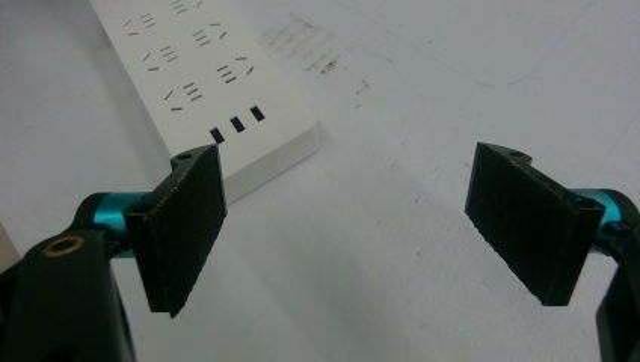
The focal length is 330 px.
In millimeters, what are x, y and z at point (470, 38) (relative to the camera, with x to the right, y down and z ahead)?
(121, -114, 263)

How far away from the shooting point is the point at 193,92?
0.212 metres

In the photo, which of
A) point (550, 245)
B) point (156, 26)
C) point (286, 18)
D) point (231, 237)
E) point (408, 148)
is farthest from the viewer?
point (286, 18)

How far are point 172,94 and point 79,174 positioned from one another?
0.088 meters

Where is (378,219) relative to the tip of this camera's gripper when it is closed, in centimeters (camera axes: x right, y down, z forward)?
(2.7, 1.7, 8.9)

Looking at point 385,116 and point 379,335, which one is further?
point 385,116

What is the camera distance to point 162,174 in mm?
221

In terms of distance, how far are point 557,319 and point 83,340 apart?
210 millimetres

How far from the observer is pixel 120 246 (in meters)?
0.076

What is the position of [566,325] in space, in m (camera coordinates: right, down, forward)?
(0.130, 0.076, 0.171)

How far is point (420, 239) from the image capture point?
0.637 ft

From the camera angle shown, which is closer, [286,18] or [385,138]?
[385,138]

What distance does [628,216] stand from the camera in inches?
2.96

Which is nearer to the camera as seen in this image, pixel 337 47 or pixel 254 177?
pixel 254 177

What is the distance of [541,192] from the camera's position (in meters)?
0.078

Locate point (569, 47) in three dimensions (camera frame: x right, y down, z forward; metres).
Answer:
(0.195, -0.104, 0.254)

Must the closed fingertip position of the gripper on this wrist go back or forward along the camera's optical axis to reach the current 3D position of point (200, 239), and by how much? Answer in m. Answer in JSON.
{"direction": "back", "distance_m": 0.022}

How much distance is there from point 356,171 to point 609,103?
187mm

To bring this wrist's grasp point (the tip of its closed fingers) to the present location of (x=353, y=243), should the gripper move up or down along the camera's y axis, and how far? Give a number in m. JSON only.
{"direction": "down", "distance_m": 0.031}

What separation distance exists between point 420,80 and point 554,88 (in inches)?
3.81

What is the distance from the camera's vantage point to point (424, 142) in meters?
0.223

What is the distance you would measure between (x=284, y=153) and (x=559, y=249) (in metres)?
0.150

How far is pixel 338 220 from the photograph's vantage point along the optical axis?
20.1 centimetres

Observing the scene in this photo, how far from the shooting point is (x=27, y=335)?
4.7 centimetres

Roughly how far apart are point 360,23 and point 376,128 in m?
0.107

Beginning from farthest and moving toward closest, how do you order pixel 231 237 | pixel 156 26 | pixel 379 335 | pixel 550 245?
pixel 156 26, pixel 231 237, pixel 379 335, pixel 550 245

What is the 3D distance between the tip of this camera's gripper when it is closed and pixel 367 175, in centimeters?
10.4
